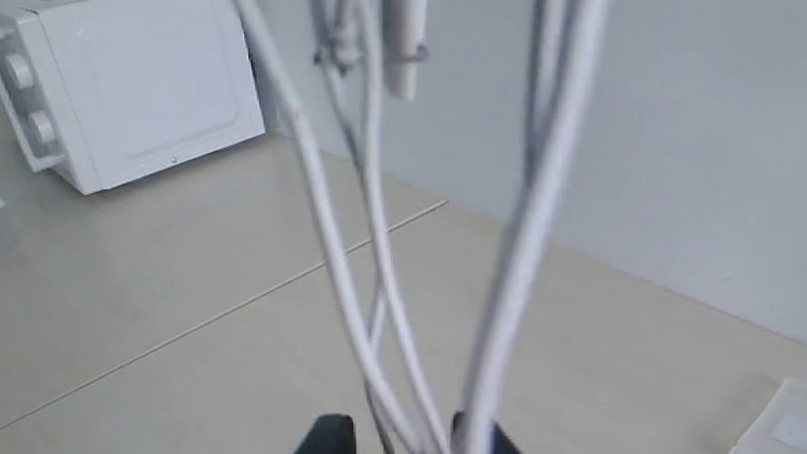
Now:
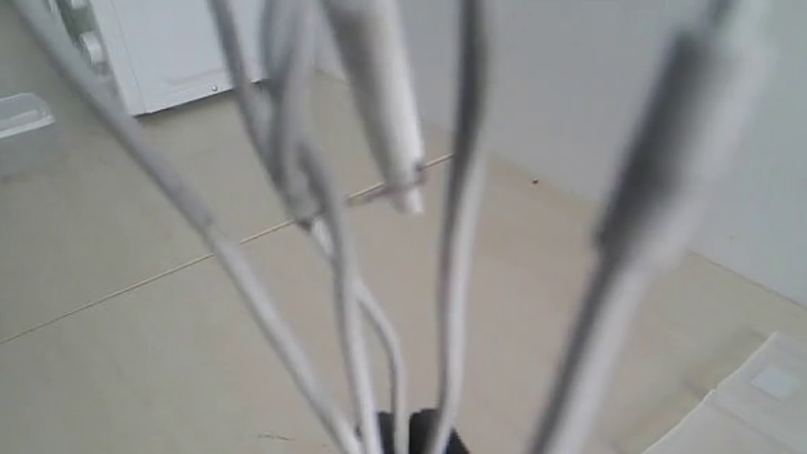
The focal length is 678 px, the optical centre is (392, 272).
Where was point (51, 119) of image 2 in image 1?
[1, 203]
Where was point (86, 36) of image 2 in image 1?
[35, 116]
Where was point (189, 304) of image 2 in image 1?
[159, 394]
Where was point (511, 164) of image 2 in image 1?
[487, 218]
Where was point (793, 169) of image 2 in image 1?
[786, 207]
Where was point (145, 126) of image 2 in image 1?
[101, 203]
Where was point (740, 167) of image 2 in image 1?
[729, 208]
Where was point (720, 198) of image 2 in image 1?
[711, 240]
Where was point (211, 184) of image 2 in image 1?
[176, 259]
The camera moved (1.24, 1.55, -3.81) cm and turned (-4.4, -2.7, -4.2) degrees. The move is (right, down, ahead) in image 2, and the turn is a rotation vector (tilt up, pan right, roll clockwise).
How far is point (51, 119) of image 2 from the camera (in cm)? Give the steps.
In image 1: (1, 203)
Lens distortion: small
Without the rotation = (1, 203) rotated by (4.4, 2.7, 4.2) degrees = (46, 125)
Parallax in y = 125 - 119 = 6 px, too small to triangulate
Depth ~ 91.9 cm
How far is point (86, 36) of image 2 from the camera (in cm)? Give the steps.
In image 1: (35, 116)
Lens distortion: small
Without the rotation = (35, 116) rotated by (4.4, 2.7, 4.2) degrees = (82, 40)
Parallax in x = 82 - 86 = -4 px, too small to triangulate
Depth ~ 96.3 cm
